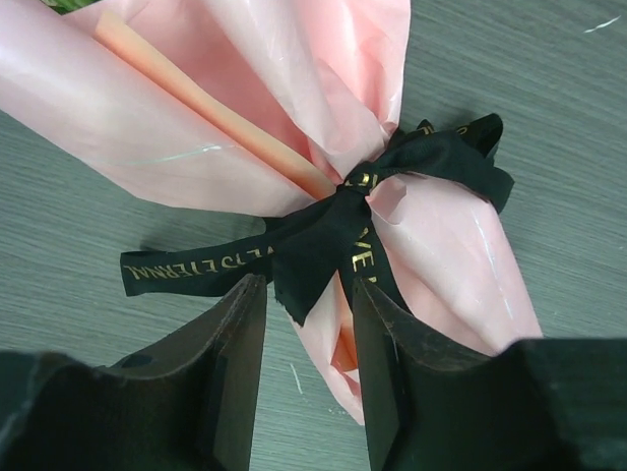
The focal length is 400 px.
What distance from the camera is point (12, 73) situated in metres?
0.104

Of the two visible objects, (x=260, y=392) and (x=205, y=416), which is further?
(x=260, y=392)

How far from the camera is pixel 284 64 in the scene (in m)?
0.124

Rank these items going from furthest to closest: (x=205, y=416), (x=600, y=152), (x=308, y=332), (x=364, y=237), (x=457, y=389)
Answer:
(x=600, y=152) → (x=308, y=332) → (x=364, y=237) → (x=205, y=416) → (x=457, y=389)

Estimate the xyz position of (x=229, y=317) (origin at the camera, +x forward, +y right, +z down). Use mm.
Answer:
(100, -21, 21)

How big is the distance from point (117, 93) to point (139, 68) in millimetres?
13

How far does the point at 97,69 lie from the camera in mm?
113

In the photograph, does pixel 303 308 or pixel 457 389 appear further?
pixel 303 308

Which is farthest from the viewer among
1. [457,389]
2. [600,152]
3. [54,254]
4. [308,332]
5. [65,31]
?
[600,152]

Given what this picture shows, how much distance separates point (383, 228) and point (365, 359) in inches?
2.61

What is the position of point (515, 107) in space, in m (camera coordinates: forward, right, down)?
(0.244, 0.125, -0.079)

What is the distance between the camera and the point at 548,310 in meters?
0.276

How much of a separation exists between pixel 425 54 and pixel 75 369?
0.244m

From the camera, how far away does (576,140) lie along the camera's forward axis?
0.254 meters

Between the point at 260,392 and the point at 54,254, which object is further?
the point at 260,392

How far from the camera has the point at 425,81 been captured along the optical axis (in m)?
0.235

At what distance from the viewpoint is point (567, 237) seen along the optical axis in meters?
0.267

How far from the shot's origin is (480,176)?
17.8 cm

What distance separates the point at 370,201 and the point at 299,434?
0.188m

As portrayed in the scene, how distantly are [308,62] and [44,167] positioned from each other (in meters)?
0.172

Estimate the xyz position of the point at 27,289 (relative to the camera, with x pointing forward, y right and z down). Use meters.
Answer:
(0.230, -0.165, 0.031)

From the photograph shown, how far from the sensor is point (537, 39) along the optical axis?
23.8 cm

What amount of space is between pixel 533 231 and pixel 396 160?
6.04 inches
